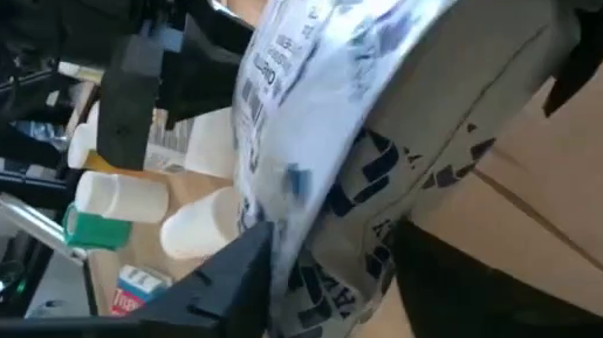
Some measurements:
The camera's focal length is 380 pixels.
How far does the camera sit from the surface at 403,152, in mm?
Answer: 86 millimetres
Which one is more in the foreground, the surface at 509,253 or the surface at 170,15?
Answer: the surface at 509,253
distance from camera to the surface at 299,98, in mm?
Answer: 98 millimetres
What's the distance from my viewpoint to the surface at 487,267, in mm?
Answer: 76 millimetres
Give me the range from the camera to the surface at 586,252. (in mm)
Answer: 137 millimetres
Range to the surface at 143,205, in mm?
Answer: 344 millimetres
